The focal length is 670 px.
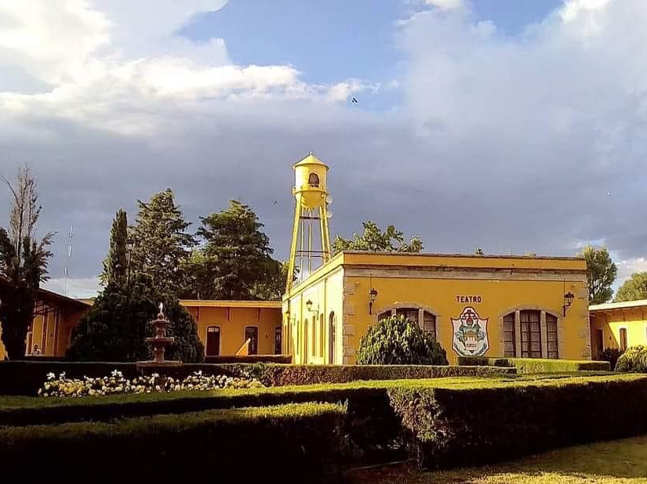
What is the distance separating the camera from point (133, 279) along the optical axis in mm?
21710

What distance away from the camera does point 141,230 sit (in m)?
53.3

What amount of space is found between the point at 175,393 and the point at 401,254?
1667 cm

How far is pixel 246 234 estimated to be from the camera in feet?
172

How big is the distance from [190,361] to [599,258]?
46.7 meters

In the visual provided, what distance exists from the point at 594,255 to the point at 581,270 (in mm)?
34729

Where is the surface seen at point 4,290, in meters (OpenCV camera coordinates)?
(-9.78, 1.49, 21.13)

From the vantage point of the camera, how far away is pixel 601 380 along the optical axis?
11.0 m

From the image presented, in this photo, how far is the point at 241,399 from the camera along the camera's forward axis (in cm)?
835

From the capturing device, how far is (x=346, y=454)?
26.2 ft

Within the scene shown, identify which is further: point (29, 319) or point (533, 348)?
point (533, 348)

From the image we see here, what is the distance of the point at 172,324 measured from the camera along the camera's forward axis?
20779 mm

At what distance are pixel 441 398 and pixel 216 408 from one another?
2827 millimetres

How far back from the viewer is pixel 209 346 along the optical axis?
40283 millimetres

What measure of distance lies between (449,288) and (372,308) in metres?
3.10

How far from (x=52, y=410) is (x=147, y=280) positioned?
15.1 meters

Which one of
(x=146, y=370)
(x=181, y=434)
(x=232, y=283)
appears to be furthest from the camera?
(x=232, y=283)

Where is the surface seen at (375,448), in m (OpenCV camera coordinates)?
(0.70, 2.80, 9.09)

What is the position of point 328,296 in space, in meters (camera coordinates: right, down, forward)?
(0.20, 2.18, 26.76)

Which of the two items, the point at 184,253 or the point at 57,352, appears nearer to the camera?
the point at 57,352

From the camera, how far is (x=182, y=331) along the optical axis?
2100 centimetres

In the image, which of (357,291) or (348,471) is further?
(357,291)

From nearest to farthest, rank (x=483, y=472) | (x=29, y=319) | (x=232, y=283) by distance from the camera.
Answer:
1. (x=483, y=472)
2. (x=29, y=319)
3. (x=232, y=283)
